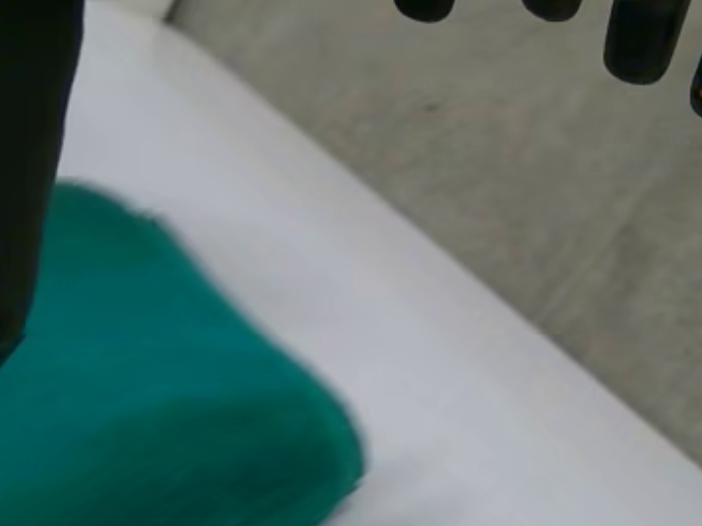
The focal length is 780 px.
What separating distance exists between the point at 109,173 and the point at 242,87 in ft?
1.36

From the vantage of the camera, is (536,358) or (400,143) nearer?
(536,358)

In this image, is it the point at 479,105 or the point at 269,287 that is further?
the point at 479,105

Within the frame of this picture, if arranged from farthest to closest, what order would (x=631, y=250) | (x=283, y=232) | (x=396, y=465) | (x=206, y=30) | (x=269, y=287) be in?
(x=206, y=30) > (x=631, y=250) > (x=283, y=232) > (x=269, y=287) > (x=396, y=465)

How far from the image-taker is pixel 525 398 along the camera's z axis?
52.4 centimetres

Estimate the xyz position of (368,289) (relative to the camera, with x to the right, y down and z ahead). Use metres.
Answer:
(0.013, 0.019, 0.541)

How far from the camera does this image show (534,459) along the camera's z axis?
0.45 meters

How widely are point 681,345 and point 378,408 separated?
0.34 m

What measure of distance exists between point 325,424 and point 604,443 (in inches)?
12.44

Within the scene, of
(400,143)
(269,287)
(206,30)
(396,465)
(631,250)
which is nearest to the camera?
(396,465)

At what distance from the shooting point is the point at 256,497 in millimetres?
252

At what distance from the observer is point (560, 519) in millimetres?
404

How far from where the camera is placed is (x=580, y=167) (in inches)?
26.49

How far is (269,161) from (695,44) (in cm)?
36.3

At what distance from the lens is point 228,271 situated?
0.45 metres

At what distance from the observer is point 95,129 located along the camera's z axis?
0.52m

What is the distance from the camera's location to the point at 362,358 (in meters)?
0.44

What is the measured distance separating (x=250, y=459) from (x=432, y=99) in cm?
55.6

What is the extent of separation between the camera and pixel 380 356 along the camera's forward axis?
1.497ft

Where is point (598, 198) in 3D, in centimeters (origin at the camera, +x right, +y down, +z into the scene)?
(21.3, -5.5, 66.3)

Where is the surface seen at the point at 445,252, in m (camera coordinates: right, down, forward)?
(0.091, -0.010, 0.744)

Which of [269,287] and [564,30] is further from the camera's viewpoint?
[564,30]

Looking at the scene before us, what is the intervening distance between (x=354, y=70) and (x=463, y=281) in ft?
0.85
